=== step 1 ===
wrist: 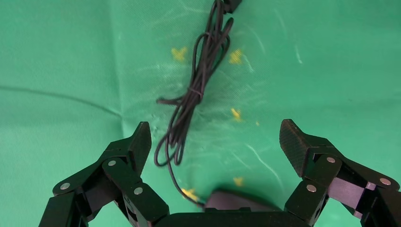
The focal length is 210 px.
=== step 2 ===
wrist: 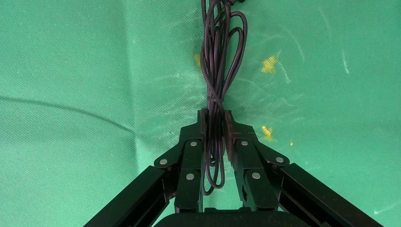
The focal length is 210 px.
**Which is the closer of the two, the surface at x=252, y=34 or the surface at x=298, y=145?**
The surface at x=252, y=34

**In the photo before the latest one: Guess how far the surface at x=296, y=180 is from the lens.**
Approx. 257 millimeters

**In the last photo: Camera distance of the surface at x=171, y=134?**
Approx. 171 millimeters

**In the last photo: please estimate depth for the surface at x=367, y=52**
Approx. 182 millimeters

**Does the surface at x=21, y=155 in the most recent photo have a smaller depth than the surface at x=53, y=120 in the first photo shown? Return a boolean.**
True

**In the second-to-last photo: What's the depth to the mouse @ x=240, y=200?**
Approx. 222 millimeters

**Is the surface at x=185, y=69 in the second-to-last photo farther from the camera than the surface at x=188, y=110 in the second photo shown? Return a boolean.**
True

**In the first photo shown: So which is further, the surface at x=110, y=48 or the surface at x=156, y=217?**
The surface at x=110, y=48

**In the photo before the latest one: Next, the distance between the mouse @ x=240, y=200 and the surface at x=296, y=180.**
Approx. 85 millimeters

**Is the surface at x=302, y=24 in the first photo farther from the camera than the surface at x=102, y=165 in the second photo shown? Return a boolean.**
True

